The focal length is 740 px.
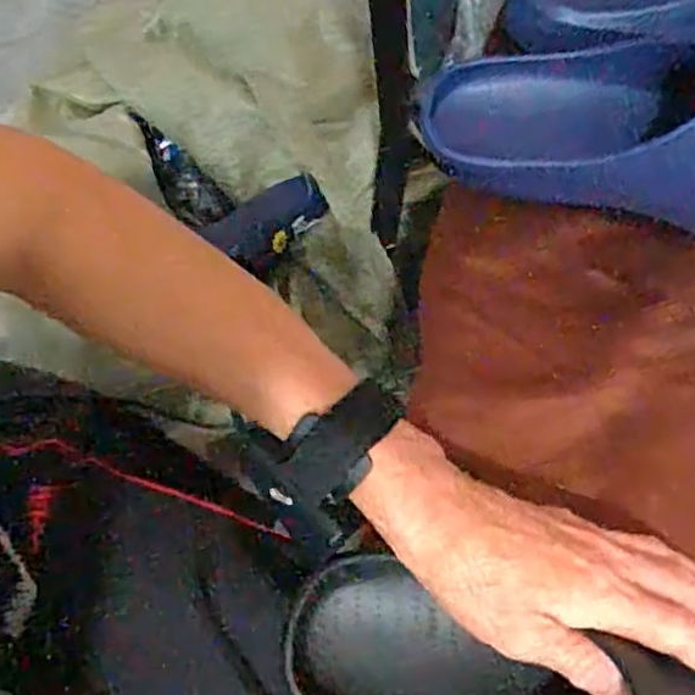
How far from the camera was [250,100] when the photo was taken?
101.7cm

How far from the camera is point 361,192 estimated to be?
37.80 inches

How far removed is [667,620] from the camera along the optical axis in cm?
30.2

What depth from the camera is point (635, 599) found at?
0.302 meters

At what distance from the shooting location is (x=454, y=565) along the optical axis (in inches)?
11.98

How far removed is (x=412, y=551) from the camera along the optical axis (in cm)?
31.1

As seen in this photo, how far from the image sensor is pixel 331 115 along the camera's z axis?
3.404 ft

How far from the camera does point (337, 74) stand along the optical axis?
1051 millimetres

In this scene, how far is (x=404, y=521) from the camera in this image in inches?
12.23

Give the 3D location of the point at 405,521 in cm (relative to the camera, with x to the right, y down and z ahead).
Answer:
(2.6, 7.2, 31.1)
